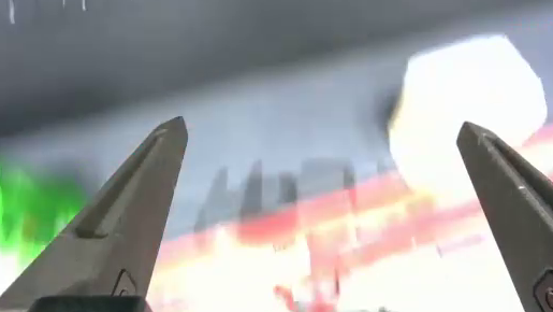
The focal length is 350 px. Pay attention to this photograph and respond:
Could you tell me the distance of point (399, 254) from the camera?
300mm

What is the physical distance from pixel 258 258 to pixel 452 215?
6.88 inches

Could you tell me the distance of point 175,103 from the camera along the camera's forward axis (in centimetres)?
36.1

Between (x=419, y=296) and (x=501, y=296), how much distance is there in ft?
0.234

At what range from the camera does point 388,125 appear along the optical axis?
1.069 feet

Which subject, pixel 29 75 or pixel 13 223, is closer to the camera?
pixel 13 223

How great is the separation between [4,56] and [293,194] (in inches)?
14.18

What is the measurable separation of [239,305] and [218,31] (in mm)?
282

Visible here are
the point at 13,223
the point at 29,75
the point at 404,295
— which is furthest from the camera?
the point at 29,75

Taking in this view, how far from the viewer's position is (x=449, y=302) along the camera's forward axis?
0.290m

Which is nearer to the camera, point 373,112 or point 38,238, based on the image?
point 38,238

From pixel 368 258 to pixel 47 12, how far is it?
449 mm

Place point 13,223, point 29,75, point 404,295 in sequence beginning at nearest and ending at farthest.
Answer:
1. point 13,223
2. point 404,295
3. point 29,75

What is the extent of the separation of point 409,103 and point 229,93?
0.596 ft

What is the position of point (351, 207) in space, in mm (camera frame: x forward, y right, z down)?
(309, 66, 45)

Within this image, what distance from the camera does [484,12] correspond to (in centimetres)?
37.0

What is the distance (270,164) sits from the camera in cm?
32.1

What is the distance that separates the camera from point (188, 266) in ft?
0.988

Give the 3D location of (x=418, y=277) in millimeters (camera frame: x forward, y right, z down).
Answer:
(295, 120, 103)

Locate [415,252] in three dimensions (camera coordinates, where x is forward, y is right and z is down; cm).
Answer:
(30.0, 12.0, 8.3)

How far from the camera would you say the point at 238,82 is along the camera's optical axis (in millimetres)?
365

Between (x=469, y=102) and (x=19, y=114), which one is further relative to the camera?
(x=19, y=114)

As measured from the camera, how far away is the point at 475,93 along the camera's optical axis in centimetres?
23.5
